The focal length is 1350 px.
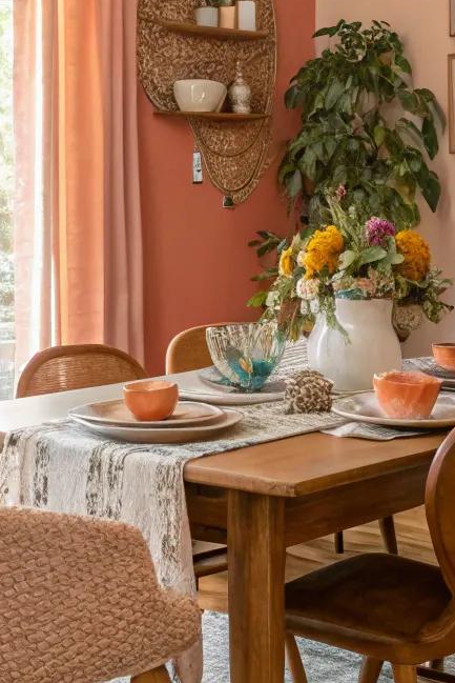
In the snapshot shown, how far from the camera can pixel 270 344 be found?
2759 millimetres

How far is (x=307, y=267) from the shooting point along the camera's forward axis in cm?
272

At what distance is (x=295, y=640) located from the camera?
304 cm

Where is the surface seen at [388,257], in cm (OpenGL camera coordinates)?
(32, 17, -267)

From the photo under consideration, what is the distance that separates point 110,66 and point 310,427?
2.37 meters

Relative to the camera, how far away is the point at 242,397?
269 cm

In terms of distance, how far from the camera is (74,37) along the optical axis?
430 cm

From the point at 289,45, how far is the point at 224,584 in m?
2.32

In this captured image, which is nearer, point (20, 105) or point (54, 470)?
point (54, 470)

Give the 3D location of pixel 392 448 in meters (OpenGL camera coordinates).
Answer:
(0.27, -0.18, -2.27)

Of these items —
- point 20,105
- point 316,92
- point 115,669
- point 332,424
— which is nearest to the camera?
point 115,669

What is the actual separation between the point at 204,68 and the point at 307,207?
2.47ft

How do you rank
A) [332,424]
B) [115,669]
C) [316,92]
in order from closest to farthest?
[115,669]
[332,424]
[316,92]

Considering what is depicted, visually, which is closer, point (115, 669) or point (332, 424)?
point (115, 669)

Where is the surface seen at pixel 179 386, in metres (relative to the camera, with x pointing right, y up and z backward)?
(-0.10, -0.09, -2.83)

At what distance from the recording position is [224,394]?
108 inches

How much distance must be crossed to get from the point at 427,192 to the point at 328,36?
0.81 meters

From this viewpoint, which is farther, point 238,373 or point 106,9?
point 106,9

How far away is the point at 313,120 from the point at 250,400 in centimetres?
267

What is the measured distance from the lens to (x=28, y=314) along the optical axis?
4280 millimetres

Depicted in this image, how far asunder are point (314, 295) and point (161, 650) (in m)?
0.88

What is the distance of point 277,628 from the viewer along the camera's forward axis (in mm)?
2167

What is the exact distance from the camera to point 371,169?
16.8 ft
